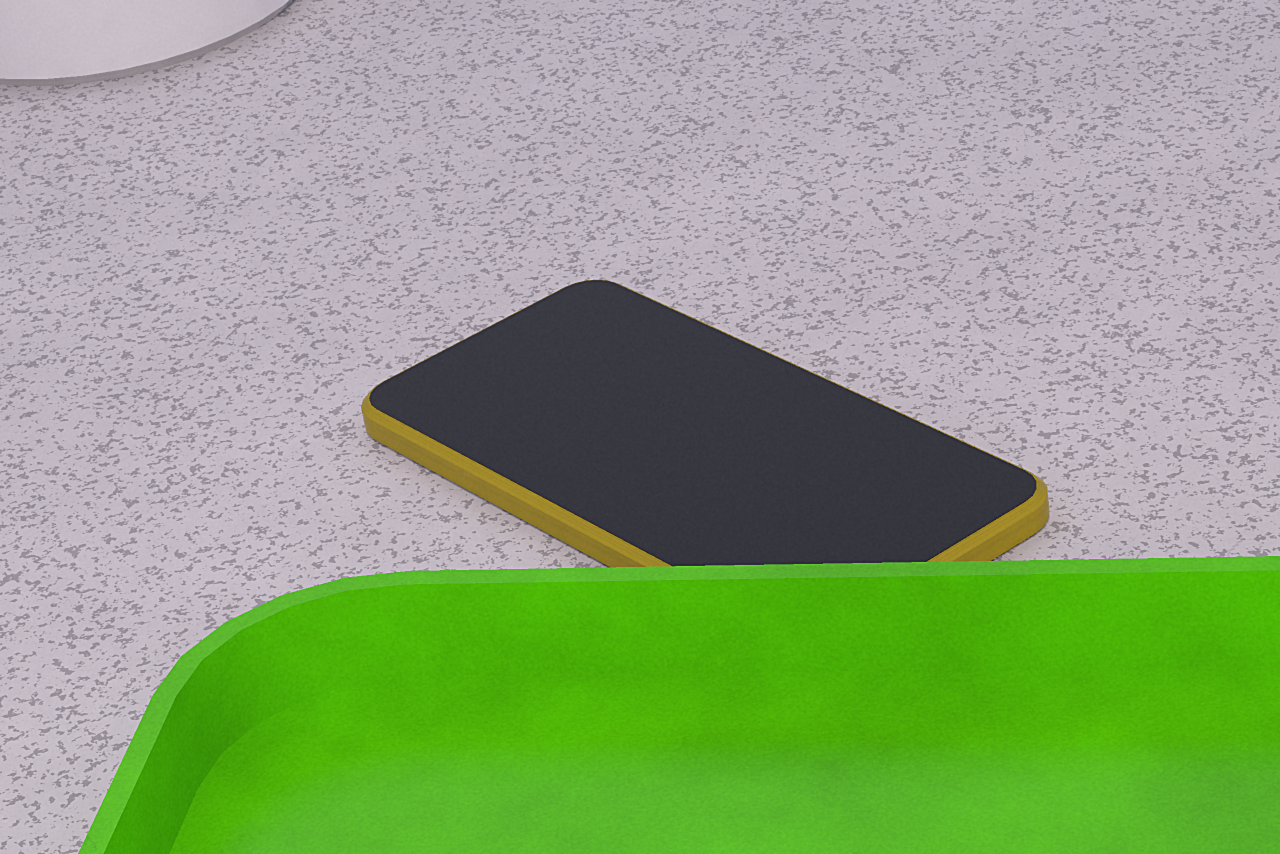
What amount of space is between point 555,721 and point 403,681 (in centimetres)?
3.5

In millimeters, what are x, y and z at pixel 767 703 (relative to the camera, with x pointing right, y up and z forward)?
(23, -51, 692)

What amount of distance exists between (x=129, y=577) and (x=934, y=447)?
6.51 inches

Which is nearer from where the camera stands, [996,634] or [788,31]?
[996,634]

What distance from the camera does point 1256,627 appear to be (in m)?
0.677

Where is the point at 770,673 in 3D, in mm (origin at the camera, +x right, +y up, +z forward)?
(24, -46, 700)

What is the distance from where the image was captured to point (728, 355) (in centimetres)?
79.3

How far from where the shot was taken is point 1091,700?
67.9 cm

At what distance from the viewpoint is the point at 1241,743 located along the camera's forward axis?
0.662m

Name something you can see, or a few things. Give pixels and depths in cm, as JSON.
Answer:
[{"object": "phone", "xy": [692, 445], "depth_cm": 76.4}]

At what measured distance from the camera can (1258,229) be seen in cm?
82.7

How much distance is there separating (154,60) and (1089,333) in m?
0.291

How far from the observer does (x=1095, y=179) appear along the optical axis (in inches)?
33.75

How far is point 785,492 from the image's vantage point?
0.744 meters

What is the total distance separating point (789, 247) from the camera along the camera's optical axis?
848 mm

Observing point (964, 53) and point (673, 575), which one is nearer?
point (673, 575)

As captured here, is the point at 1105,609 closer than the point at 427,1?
Yes

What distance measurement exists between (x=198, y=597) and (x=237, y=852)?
3.64 inches
